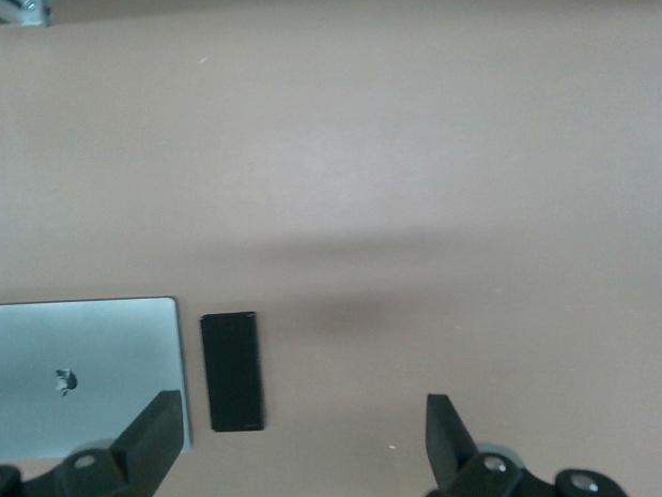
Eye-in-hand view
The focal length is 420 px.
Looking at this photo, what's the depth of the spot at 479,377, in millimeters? Somewhere near 534 mm.
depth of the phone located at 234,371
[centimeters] It's roughly 53.5 cm from the lens.
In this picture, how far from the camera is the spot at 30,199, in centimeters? I'd say 52.9 cm.
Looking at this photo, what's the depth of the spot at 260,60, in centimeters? About 50.3 cm from the camera.
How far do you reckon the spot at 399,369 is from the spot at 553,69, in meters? They're about 0.416 m apart.
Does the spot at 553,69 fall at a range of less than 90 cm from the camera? yep
